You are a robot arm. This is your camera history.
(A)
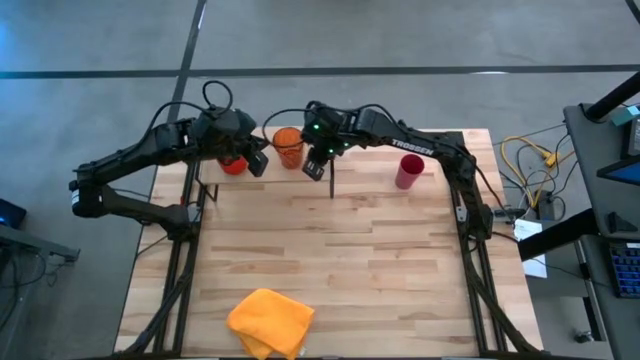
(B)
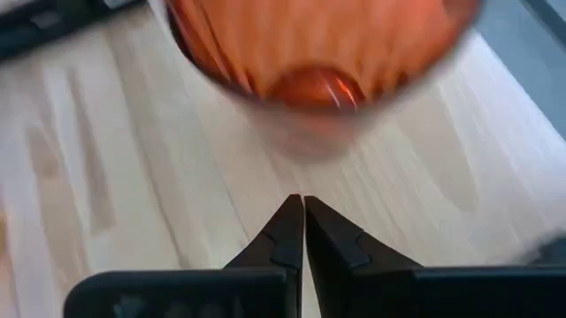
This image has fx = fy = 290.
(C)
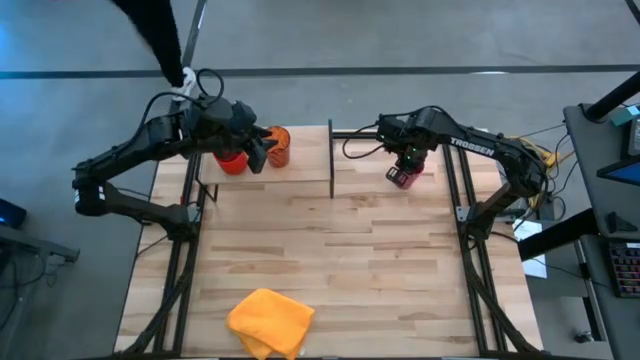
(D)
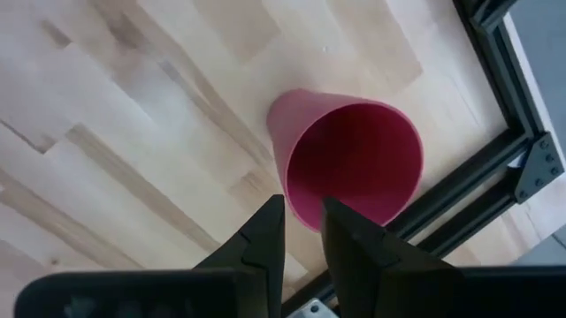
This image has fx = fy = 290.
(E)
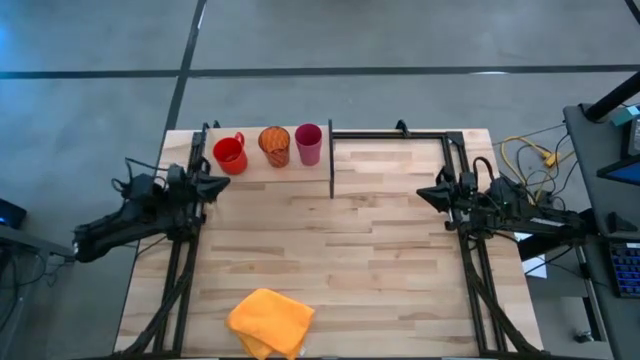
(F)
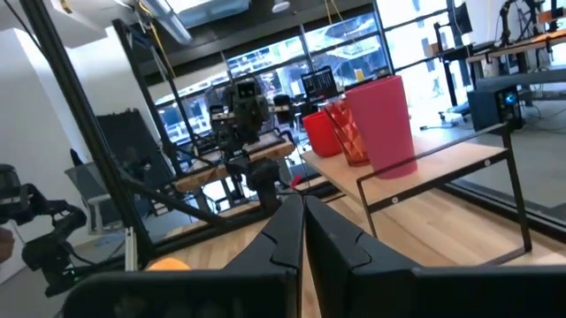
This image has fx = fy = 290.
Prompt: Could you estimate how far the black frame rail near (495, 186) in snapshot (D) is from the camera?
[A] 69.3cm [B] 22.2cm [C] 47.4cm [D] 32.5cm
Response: D

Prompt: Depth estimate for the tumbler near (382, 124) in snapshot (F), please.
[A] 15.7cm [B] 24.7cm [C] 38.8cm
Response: C

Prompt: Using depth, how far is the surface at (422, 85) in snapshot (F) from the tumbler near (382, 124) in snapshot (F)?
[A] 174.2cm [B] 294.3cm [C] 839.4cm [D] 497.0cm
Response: D

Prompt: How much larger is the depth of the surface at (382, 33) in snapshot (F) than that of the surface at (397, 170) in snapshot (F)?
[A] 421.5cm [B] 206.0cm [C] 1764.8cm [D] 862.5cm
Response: A

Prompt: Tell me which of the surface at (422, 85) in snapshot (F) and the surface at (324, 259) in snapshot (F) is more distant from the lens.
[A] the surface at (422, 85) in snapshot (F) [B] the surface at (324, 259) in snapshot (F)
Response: A

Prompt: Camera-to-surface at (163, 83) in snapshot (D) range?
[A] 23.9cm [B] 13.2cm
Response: A

